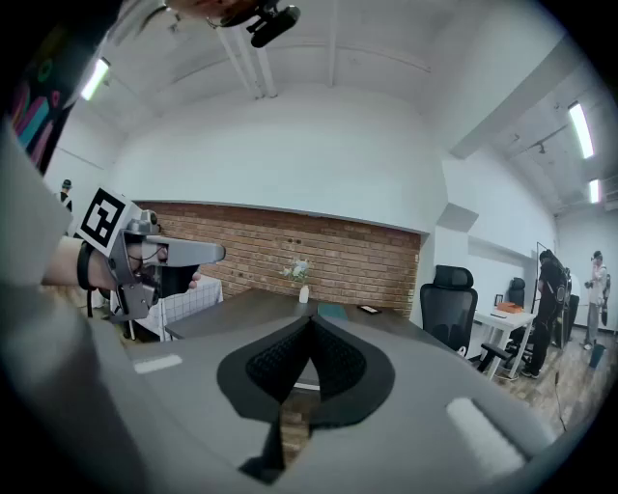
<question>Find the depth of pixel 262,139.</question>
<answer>It's about 111.3cm away.</answer>
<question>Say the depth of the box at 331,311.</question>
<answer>It's 72.5cm away.</answer>
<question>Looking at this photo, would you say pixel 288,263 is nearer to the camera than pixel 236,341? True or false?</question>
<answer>False.</answer>
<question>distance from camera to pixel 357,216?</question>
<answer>I'd estimate 101.1cm.</answer>
